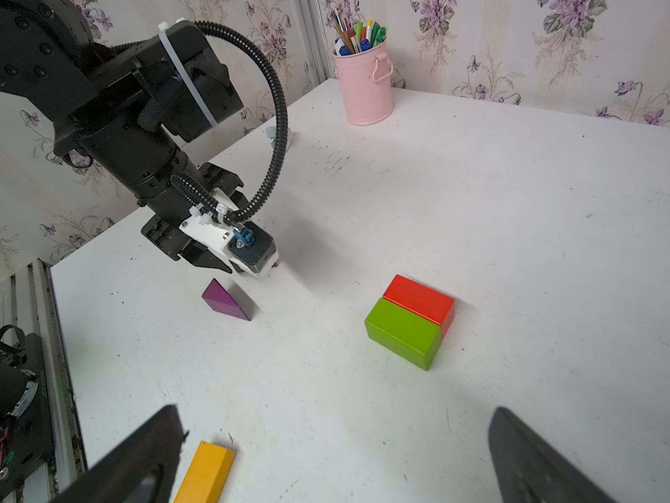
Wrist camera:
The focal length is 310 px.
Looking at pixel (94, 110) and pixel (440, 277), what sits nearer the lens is pixel (94, 110).
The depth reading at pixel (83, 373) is 36.0 cm.
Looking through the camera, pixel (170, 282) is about 42.8 cm away.
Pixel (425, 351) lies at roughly 25.7 cm from the camera.
